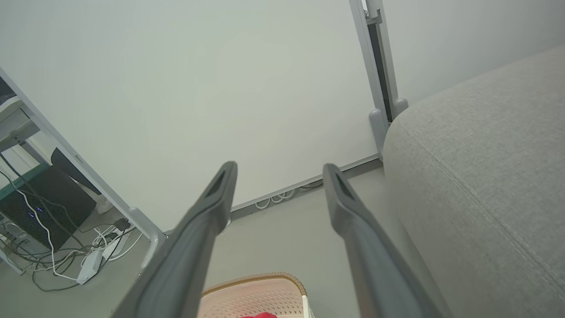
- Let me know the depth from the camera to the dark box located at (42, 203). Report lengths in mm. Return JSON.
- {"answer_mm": 1331}
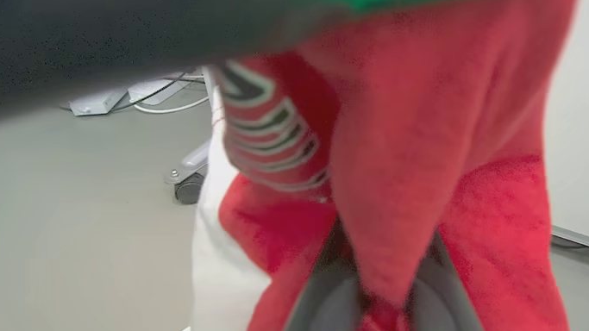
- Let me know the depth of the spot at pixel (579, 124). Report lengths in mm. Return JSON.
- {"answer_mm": 517}
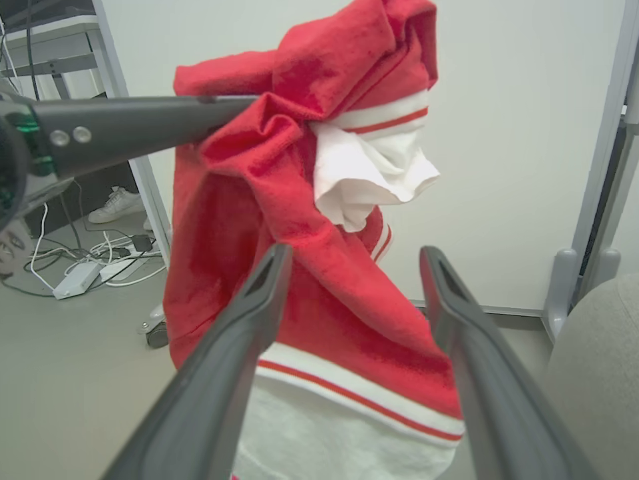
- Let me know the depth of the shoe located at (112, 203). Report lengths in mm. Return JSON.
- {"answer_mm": 1808}
